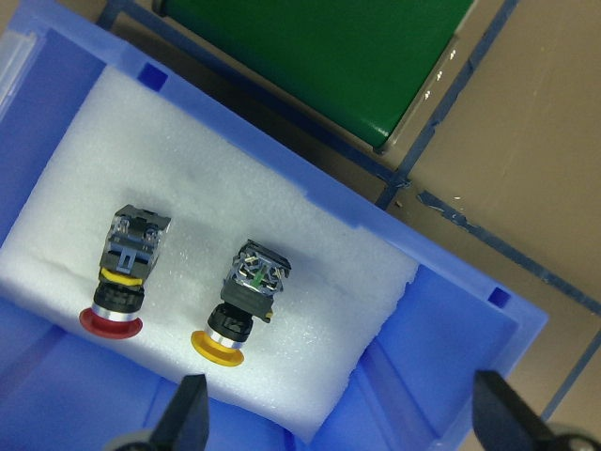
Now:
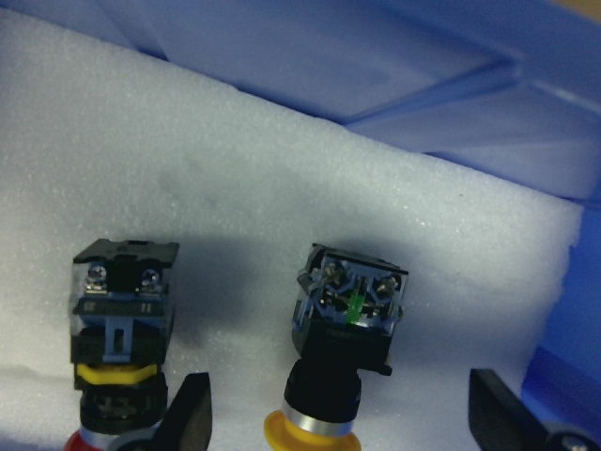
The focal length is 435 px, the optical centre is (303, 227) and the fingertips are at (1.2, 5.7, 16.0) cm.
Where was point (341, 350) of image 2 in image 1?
[243, 301]
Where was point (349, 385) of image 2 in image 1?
[244, 322]
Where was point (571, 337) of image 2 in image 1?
[390, 336]
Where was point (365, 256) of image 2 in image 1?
[274, 254]
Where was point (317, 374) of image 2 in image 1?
[228, 311]
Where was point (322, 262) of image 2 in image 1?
[245, 250]
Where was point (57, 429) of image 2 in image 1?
[73, 306]
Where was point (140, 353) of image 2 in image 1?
[135, 271]
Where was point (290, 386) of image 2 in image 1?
[212, 316]
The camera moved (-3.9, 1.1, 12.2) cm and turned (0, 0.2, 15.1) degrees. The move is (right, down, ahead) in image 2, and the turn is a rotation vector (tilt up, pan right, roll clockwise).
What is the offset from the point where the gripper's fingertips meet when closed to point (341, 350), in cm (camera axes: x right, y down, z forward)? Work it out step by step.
Same point in image 1: (243, 301)
Lens distortion: small
Without the rotation = (243, 301) rotated by (0, -0.2, -15.1) degrees = (263, 314)
Parallax in x = 263 - 341 = -78 px
Pixels from centre = 263 - 303 = -40 px
Depth = (focal length × move right - pixels from centre × move ahead) / parallax = (435 × (-3.9) - (-40) × 12.2) / (-78) = (-1696.5 - (-488)) / (-78) = -1208.5 / (-78) = 15.5 cm
Right of the camera = (x - centre x) × depth / focal length = (341 - 303) × 15.5 / 435 = 1.4 cm
Down from the camera = (y - centre y) × depth / focal length = (350 - 227) × 15.5 / 435 = 4.4 cm
Offset = (right, down, depth) - fingertips = (1.4, 4.4, 15.5) - (1.2, 5.7, 16.0) = (0.2, -1.3, -0.5) cm
Is that point where the fingertips would close? maybe
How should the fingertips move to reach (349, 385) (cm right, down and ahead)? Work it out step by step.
Same point in image 1: (244, 322)
Lens distortion: small
Without the rotation = (244, 322) rotated by (0, -0.2, -15.1) degrees = (269, 334)
Parallax in x = 269 - 349 = -80 px
Pixels from centre = 269 - 303 = -34 px
Depth = (focal length × move right - pixels from centre × move ahead) / parallax = (435 × (-3.9) - (-34) × 12.2) / (-80) = (-1696.5 - (-414.8)) / (-80) = -1281.7 / (-80) = 16.0 cm
Right of the camera = (x - centre x) × depth / focal length = (349 - 303) × 16.0 / 435 = 1.7 cm
Down from the camera = (y - centre y) × depth / focal length = (385 - 227) × 16.0 / 435 = 5.8 cm
Offset = (right, down, depth) - fingertips = (1.7, 5.8, 16.0) - (1.2, 5.7, 16.0) = (0.5, 0.1, 0.0) cm
Is that point where the fingertips would close? yes
